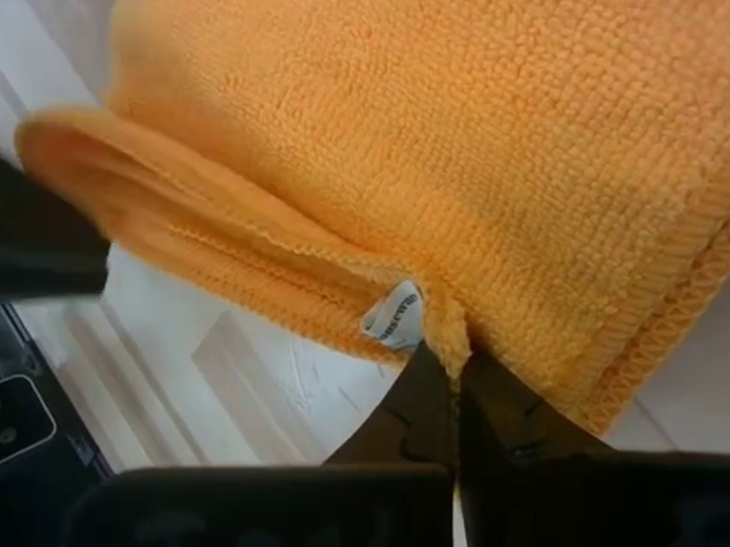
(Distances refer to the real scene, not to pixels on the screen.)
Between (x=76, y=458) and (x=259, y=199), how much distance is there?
0.241m

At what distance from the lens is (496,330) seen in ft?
0.329

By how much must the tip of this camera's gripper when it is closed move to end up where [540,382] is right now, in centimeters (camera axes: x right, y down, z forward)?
(1.9, 0.3, -1.2)

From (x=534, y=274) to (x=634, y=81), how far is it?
0.122 feet

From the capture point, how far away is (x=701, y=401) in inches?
3.44

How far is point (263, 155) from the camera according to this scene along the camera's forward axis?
0.417 ft

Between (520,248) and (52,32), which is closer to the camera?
(520,248)

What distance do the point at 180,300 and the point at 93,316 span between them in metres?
0.080

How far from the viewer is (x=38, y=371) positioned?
11.63 inches

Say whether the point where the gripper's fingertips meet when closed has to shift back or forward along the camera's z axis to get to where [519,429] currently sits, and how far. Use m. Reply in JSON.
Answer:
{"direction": "back", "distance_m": 0.043}

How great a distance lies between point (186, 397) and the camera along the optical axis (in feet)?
0.676

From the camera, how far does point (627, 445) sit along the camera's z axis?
0.098 m

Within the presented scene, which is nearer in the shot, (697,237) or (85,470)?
(697,237)

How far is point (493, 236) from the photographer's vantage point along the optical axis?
98 mm

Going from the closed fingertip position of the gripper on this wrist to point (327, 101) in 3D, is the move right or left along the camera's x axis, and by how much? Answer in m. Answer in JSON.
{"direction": "left", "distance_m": 0.024}

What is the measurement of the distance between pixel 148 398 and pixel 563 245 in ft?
0.668

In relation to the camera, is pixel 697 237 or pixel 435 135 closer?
pixel 697 237

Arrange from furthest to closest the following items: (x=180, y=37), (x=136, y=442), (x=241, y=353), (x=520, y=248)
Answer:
(x=136, y=442)
(x=241, y=353)
(x=180, y=37)
(x=520, y=248)

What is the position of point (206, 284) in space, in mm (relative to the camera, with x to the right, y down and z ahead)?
(-43, 3, 136)

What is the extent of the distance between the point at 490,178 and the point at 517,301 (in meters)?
0.025

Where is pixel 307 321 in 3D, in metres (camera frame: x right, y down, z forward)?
(-0.014, 0.012, 0.125)

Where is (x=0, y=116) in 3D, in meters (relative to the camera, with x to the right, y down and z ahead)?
(-0.172, -0.074, 0.241)

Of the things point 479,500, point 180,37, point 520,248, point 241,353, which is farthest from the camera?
point 241,353

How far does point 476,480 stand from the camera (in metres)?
0.075

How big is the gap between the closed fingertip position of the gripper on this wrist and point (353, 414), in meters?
0.048

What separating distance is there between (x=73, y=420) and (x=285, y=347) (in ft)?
0.663

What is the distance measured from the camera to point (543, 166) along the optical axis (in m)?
0.088
